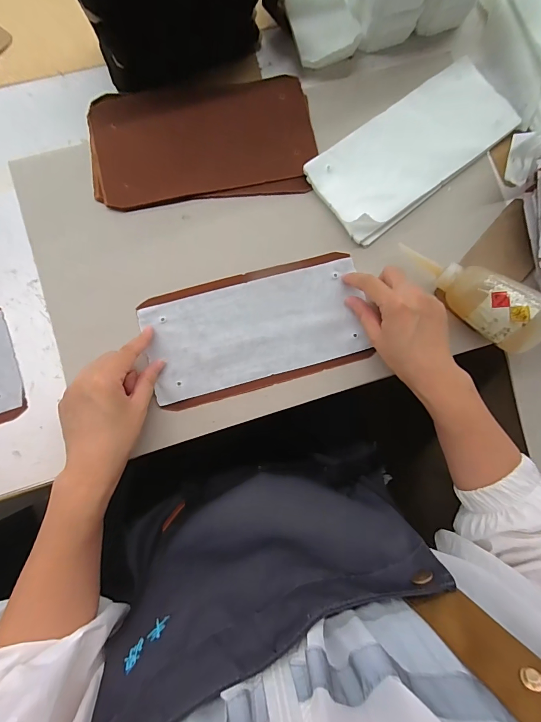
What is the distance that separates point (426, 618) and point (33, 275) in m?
0.477

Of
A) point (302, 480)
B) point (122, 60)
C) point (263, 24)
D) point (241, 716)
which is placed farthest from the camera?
point (263, 24)

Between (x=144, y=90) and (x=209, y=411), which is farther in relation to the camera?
(x=144, y=90)

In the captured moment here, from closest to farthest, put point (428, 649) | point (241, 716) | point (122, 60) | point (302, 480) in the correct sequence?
point (241, 716)
point (428, 649)
point (302, 480)
point (122, 60)

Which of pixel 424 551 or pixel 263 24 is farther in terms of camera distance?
pixel 263 24

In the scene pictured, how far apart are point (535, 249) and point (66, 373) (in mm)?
535

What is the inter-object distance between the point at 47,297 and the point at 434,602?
1.473 feet

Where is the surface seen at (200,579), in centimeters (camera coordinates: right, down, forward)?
(-5.5, 17.1, 27.7)

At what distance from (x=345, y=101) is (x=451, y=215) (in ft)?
0.635

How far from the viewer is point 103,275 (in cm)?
39.6

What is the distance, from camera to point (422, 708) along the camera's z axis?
167 millimetres

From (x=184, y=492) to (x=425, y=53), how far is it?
2.103 feet

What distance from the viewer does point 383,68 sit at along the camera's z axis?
1.456ft

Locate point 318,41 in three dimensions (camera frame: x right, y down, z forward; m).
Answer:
(0.055, -0.363, 0.402)

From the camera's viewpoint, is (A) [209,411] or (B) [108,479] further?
(A) [209,411]

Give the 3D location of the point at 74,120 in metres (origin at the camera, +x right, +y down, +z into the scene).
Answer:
(-0.228, -0.280, 0.412)

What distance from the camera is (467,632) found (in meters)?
0.205

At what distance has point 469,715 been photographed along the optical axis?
0.173 metres

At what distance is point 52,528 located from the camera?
30.6 cm

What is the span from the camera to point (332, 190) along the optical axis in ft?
1.348

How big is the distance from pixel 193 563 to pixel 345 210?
394 millimetres

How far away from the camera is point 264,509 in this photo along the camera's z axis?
338mm

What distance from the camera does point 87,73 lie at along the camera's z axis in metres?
0.416
